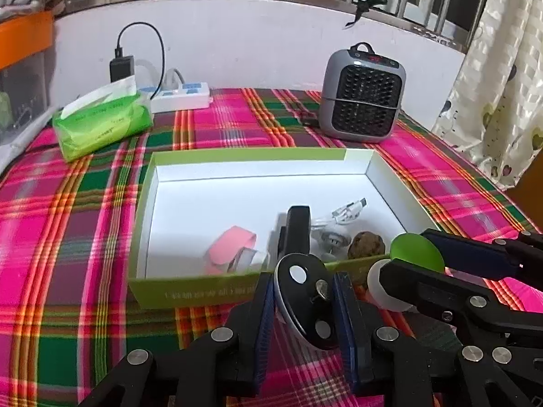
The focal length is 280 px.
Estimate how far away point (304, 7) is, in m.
0.476
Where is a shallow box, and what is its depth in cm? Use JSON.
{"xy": [258, 155], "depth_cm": 27.4}
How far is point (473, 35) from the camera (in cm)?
59.0
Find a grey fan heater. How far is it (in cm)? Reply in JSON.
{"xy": [363, 99], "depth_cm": 36.1}
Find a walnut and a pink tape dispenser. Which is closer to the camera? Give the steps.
Walnut: at (366, 246), depth: about 20.8 cm
Pink tape dispenser: at (230, 246), depth: about 18.6 cm
Comparison: 18.6 < 20.8
Closer to the camera: pink tape dispenser
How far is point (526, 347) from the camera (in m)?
0.065
